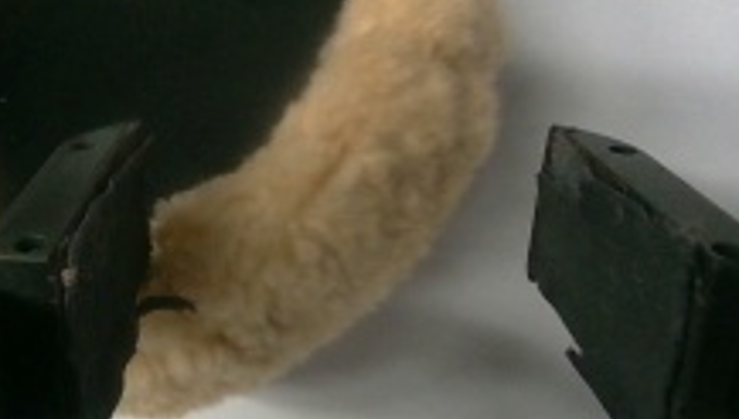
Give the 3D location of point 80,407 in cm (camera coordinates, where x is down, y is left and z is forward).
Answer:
(1.9, 2.8, 7.0)

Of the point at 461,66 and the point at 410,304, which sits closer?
the point at 461,66

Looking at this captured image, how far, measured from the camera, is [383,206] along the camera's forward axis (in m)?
0.115

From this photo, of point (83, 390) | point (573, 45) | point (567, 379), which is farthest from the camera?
point (573, 45)

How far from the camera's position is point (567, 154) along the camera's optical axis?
0.312 feet

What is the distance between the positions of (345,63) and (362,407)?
0.225 ft

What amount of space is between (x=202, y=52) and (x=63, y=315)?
85 millimetres

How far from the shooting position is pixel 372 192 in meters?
0.114

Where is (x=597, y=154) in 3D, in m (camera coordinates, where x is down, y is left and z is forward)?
(-0.007, -0.026, 0.090)

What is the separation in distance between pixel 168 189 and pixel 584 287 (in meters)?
0.070

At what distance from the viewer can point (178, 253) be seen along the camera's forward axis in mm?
119

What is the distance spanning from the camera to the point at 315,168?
0.116m

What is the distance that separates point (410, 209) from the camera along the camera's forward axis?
11.7 cm

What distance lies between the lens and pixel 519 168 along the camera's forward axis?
15.8 centimetres

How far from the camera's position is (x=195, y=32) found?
5.69 inches

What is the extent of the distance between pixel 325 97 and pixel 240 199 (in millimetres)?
22

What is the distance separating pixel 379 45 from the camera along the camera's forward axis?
0.120 meters

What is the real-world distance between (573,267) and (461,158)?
3.0 centimetres

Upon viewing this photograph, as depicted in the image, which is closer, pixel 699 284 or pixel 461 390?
pixel 699 284

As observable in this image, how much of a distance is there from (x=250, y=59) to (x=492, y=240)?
60 millimetres

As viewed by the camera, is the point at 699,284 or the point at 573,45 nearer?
the point at 699,284

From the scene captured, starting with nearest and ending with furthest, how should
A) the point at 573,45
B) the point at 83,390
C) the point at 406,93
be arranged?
the point at 83,390, the point at 406,93, the point at 573,45

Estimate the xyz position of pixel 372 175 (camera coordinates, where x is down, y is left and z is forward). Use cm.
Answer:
(-0.5, 0.0, 11.4)
